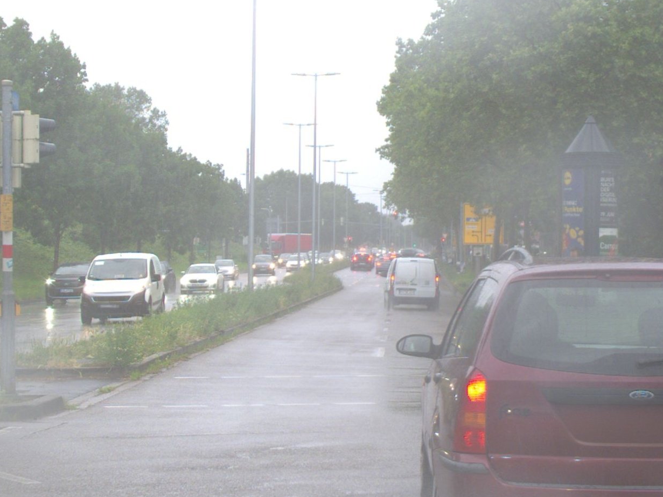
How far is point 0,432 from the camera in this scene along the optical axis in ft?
56.5

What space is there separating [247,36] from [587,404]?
10748 mm

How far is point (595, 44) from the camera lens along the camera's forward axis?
5413 cm

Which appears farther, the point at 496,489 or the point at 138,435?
the point at 138,435

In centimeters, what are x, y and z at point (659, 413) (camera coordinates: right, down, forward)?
(129, 64, 729)

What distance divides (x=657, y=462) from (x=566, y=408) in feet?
1.35

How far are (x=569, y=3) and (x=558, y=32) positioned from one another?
2.09 metres

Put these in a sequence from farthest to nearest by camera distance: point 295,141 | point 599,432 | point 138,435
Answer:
point 295,141 > point 138,435 > point 599,432

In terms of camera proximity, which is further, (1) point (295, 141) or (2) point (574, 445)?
(1) point (295, 141)

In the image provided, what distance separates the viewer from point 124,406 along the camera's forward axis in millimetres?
18371

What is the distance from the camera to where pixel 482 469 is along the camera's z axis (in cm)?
741

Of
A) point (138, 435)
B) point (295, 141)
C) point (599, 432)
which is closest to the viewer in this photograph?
point (599, 432)

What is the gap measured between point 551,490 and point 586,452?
0.20 m

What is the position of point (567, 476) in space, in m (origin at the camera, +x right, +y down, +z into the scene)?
(0.93, 0.89, 7.30)

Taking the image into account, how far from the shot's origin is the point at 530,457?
7331mm

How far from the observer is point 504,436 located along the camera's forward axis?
739 centimetres

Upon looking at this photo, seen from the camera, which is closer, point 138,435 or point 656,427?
point 656,427

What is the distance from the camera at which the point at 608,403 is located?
288 inches

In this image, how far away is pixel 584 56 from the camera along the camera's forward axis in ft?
178

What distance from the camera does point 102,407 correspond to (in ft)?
57.6

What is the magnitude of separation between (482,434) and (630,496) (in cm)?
62

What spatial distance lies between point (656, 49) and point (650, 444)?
4727 cm

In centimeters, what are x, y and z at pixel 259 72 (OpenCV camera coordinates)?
(-69, -166, 1757)
